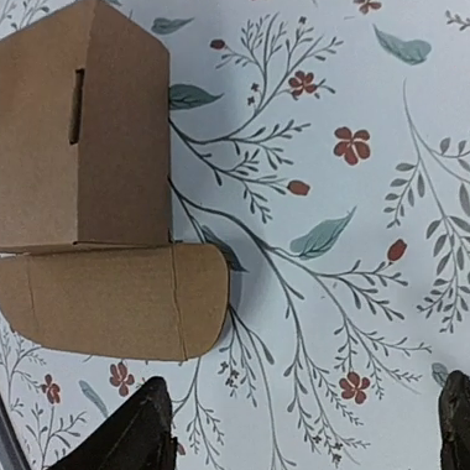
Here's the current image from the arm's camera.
The lateral correction needed for the paper box at (57, 166) is to the left.
The range from the camera to the paper box at (57, 166) is 138 mm.
For the fingers to point right at the paper box at (57, 166), the wrist-cam view says move up.
